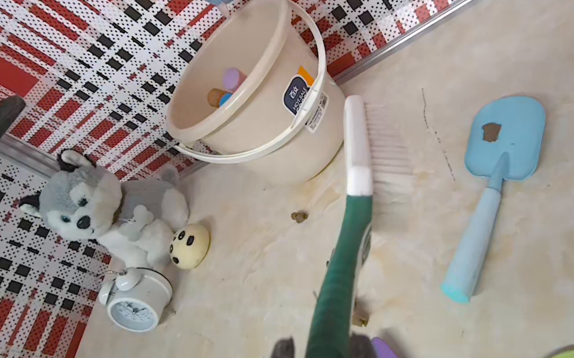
depth of the small yellow ball at x=189, y=245: 642 mm.
depth of the surface at x=559, y=116: 353 mm.
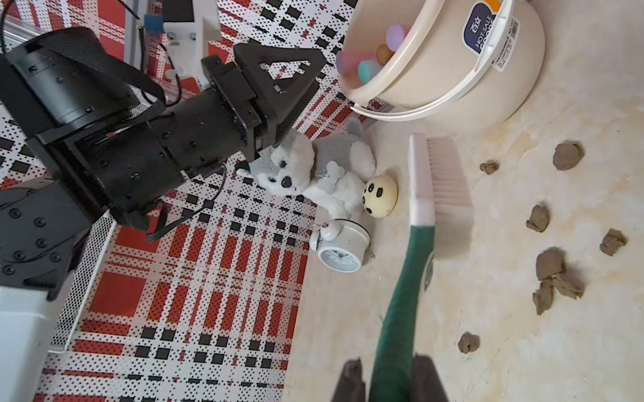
depth of the surface at x=208, y=340: 806 mm.
depth of the brush at x=403, y=290: 120 mm.
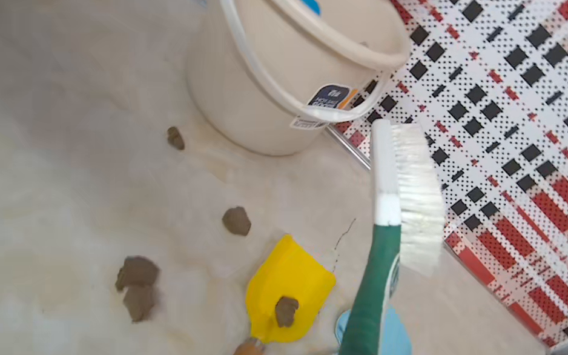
depth of the brush at x=415, y=197: 157 mm.
depth of the surface at x=109, y=215: 357 mm.
